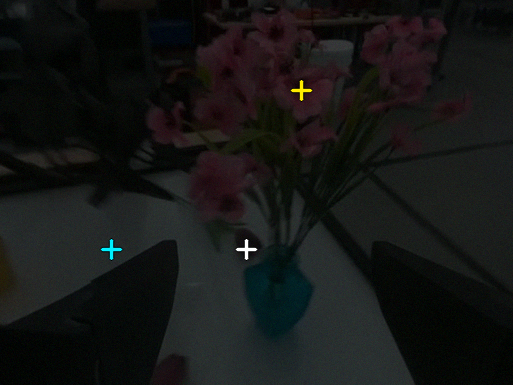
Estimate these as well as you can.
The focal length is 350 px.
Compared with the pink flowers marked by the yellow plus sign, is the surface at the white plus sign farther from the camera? yes
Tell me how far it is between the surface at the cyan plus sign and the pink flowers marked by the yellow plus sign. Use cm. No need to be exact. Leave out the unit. 48
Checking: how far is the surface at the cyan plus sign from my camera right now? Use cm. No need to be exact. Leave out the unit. 57
